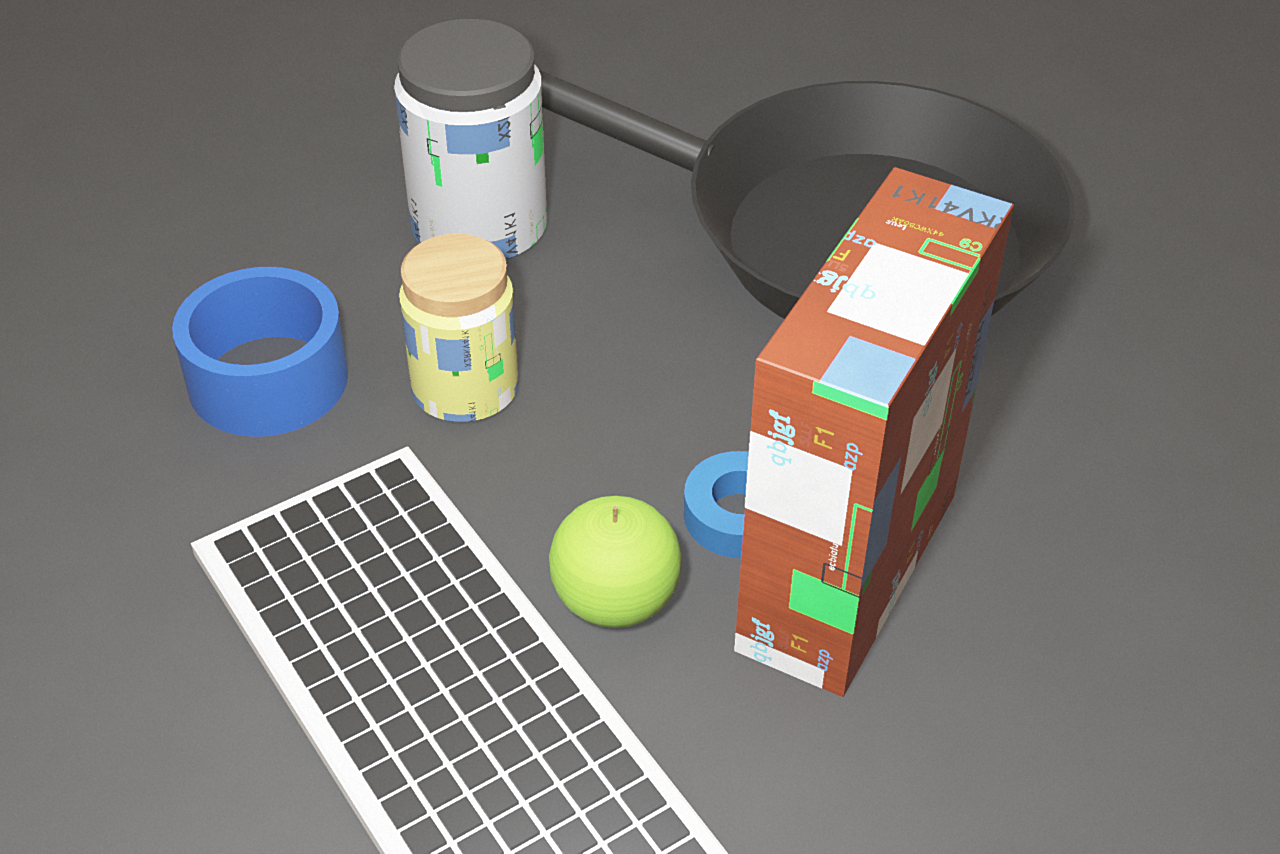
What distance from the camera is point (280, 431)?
3.174 ft

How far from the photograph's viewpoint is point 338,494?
913mm

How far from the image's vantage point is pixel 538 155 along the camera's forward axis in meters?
1.043

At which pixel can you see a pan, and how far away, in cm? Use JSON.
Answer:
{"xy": [833, 165], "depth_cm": 114.5}

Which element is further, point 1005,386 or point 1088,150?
point 1088,150

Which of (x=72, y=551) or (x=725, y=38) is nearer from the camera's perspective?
(x=72, y=551)

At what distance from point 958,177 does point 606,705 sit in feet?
1.625

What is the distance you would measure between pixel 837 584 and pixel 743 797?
0.112 metres

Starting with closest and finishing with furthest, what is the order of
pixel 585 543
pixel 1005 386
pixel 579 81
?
pixel 585 543
pixel 1005 386
pixel 579 81

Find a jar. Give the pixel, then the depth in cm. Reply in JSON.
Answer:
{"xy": [472, 134], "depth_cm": 99.7}

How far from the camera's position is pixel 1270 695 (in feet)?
2.769

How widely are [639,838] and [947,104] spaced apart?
0.584m

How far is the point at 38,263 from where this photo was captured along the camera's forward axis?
42.30 inches

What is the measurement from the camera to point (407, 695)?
0.821 metres

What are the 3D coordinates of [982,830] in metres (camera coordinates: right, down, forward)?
(0.161, 0.189, 0.789)

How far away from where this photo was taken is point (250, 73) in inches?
48.26

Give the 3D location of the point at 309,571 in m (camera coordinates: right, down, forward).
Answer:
(-0.172, 0.075, 0.875)

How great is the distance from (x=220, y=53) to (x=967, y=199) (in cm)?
66.9

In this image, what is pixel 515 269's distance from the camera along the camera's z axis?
3.519 feet
